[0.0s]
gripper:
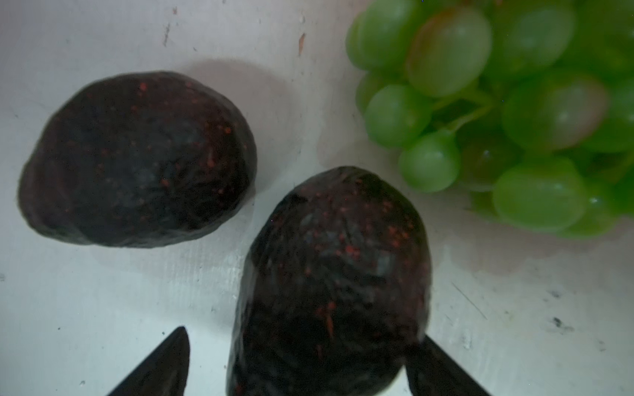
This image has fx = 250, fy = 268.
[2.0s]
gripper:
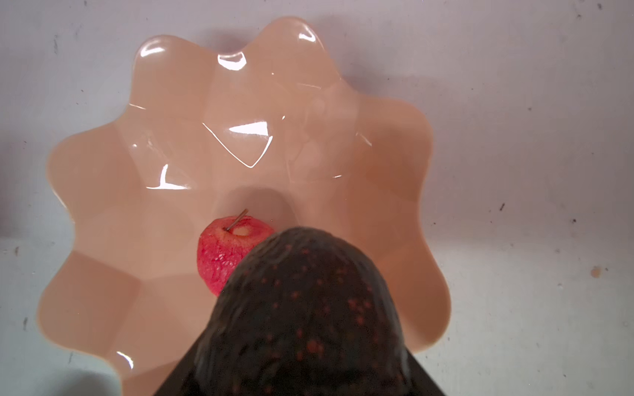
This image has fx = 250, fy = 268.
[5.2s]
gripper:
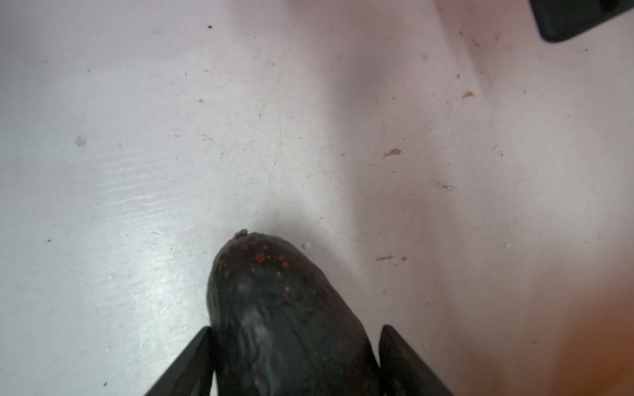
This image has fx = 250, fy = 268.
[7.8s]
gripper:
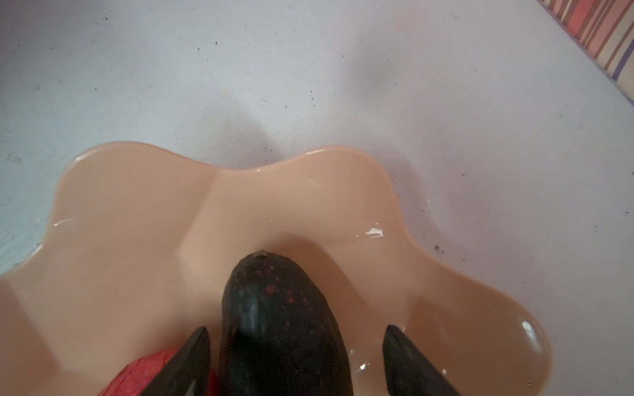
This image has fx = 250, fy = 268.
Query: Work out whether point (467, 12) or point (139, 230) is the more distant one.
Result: point (467, 12)
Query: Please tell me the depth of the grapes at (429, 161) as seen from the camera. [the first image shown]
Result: around 8.0 cm
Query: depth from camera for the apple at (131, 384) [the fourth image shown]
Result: around 9.3 cm
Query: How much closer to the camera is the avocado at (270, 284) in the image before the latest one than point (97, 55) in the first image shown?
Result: 4.2 cm
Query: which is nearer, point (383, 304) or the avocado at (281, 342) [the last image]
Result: the avocado at (281, 342)
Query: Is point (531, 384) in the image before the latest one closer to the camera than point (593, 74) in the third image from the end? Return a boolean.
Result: true
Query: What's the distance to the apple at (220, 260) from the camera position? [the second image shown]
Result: around 15.5 cm
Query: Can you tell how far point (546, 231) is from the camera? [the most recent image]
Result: around 19.1 cm
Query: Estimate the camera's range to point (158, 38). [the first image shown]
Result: around 11.6 cm
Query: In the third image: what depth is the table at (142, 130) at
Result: around 11.7 cm
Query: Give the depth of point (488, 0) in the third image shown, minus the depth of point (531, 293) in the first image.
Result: 5.6 cm
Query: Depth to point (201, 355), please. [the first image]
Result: around 12.9 cm
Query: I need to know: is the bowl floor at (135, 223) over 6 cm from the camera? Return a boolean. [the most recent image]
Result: true
